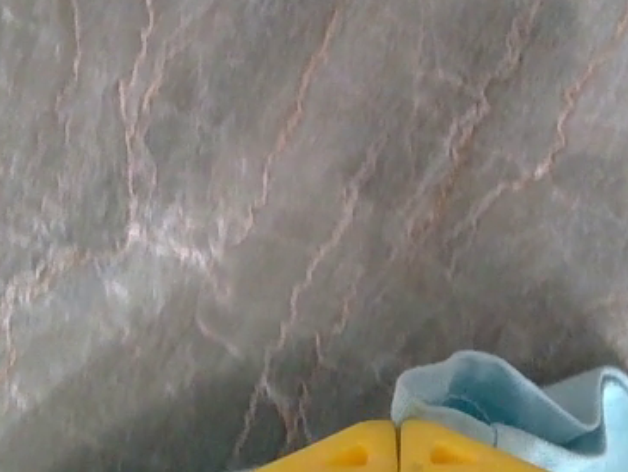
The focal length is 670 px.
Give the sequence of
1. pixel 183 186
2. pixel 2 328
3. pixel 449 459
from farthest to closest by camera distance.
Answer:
1. pixel 2 328
2. pixel 183 186
3. pixel 449 459

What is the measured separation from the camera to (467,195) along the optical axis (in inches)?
5.12

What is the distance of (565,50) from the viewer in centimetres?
11.8

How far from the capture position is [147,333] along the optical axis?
0.157 m

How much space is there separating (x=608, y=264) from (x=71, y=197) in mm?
114

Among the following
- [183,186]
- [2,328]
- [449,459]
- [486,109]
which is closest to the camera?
[449,459]

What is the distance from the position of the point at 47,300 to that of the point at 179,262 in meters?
0.034

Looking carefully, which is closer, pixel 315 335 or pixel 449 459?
pixel 449 459

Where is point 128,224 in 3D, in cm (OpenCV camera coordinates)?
(-3.9, -0.3, 15.1)

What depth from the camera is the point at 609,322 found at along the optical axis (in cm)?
12.9

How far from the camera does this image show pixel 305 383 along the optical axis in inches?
5.90

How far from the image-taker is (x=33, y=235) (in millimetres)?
158

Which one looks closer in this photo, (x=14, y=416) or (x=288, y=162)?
(x=288, y=162)

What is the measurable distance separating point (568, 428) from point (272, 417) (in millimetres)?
64

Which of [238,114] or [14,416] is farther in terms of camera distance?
[14,416]

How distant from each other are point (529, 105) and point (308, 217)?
0.049 metres

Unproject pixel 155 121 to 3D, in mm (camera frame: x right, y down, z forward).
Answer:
(-32, -24, 143)

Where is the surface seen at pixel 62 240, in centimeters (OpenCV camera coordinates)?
(-5.5, 0.1, 15.6)

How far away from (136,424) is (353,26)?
103 mm

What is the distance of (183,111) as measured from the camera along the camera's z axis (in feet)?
0.462

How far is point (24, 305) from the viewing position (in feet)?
0.535

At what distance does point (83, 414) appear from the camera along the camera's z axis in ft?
0.548
